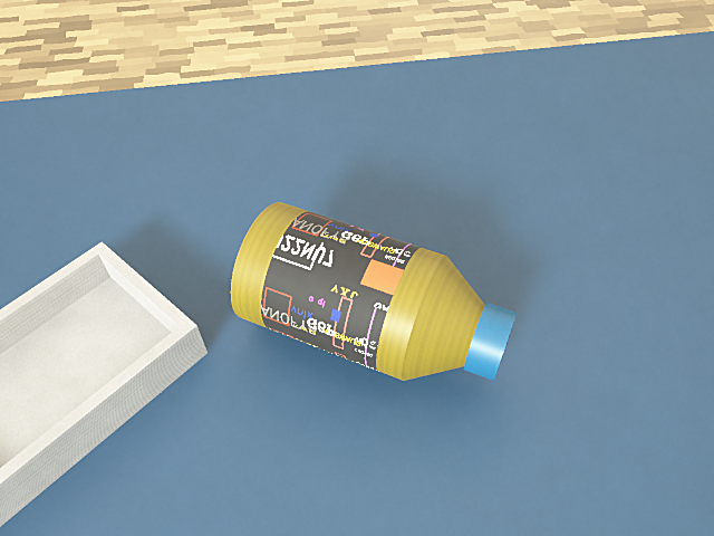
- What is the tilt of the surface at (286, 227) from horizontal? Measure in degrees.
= 3
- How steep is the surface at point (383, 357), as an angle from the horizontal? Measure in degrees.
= 82
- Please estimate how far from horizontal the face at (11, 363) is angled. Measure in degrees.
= 0
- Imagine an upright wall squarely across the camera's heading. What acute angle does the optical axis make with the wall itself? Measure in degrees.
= 38
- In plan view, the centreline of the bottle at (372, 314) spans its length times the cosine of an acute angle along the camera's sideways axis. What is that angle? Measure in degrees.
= 24
